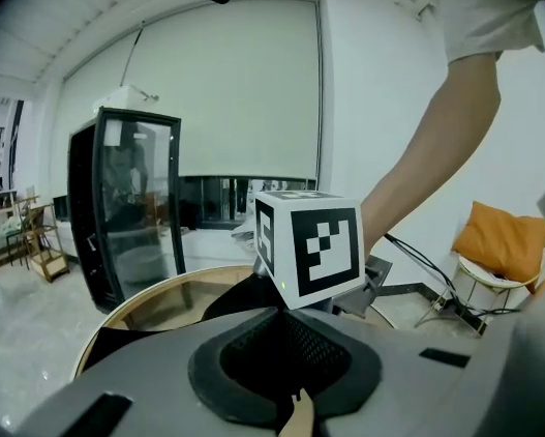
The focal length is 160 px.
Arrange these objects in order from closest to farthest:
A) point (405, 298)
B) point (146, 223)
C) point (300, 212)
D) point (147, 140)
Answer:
point (300, 212) < point (147, 140) < point (146, 223) < point (405, 298)

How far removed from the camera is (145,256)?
0.68 metres

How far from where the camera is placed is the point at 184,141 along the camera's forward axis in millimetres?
991

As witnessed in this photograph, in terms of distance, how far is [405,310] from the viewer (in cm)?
77.4

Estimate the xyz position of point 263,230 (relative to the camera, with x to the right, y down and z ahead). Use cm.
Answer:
(-0.7, 0.9, 11.8)

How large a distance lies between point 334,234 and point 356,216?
23 mm

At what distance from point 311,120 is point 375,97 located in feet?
1.47

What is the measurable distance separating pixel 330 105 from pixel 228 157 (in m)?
0.73

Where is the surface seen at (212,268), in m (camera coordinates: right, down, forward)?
(-0.190, 0.156, 0.462)

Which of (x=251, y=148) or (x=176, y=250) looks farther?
(x=251, y=148)

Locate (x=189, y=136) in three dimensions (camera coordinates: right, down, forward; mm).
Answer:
(-584, -587, 985)

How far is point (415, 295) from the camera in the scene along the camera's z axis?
892 mm

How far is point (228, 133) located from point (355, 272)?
1138 mm

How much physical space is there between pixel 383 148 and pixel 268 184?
79.3 cm

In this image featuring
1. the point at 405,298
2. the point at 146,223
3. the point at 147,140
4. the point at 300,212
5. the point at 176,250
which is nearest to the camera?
the point at 300,212

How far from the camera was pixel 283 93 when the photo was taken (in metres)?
0.93

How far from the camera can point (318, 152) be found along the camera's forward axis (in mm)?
1001

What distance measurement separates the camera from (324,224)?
91 millimetres

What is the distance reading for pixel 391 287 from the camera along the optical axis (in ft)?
3.04

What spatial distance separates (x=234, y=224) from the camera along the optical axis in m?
1.21

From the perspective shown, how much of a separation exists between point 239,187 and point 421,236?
1.42 metres

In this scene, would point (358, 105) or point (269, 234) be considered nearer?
point (269, 234)
